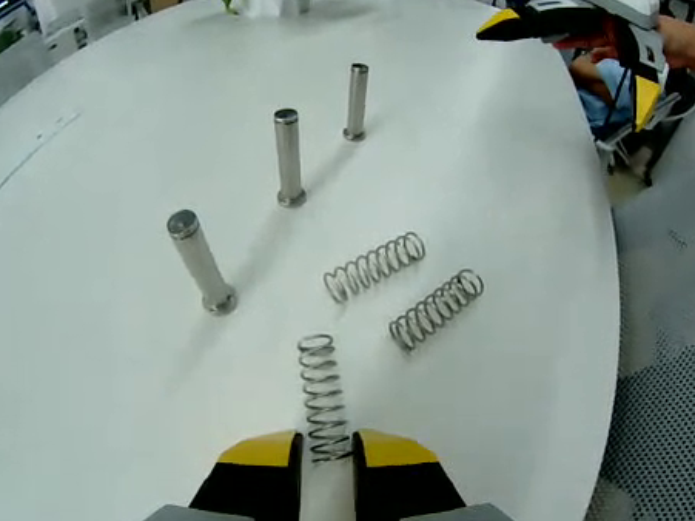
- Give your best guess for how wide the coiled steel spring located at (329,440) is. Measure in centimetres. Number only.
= 1.6
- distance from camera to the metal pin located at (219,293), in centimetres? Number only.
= 14.3
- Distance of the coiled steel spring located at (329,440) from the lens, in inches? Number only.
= 4.8
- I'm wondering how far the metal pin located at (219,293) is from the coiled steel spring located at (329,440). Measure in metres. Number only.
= 0.079
